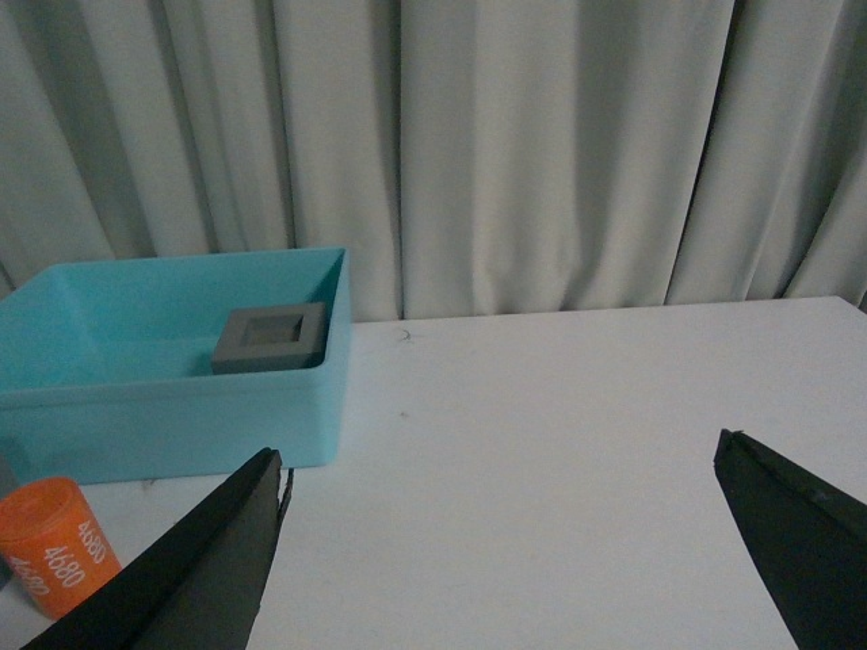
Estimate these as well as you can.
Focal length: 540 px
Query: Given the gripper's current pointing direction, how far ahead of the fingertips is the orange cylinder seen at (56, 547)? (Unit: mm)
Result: 126 mm.
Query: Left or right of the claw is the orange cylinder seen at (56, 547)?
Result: Left.
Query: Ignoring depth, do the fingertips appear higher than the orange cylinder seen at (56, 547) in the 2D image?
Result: Yes.
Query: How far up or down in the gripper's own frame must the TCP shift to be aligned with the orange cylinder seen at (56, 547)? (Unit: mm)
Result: Down 191 mm.
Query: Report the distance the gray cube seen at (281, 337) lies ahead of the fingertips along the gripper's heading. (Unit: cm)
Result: 33.0 cm.
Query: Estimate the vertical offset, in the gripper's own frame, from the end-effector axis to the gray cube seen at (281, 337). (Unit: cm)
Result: Down 17.2 cm.
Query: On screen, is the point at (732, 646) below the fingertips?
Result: Yes.
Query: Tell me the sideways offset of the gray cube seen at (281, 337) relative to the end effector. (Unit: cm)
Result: Left 14.3 cm.
